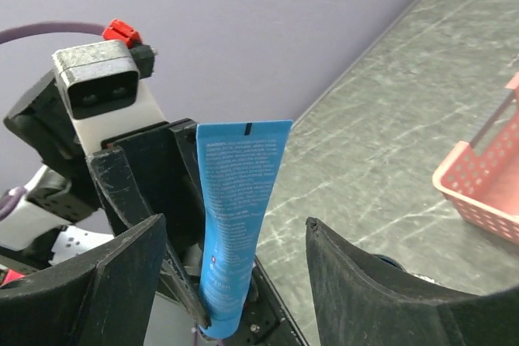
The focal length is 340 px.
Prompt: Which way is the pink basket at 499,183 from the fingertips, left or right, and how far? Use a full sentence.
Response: The horizontal offset in the image from the tool tip to the pink basket is 31.4 cm right.

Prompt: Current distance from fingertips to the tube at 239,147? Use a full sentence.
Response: Right now, the tube at 239,147 is 3.4 cm from the gripper tips.

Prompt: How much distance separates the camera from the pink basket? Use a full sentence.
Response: Along the camera's viewing axis, the pink basket is 40.6 cm out.

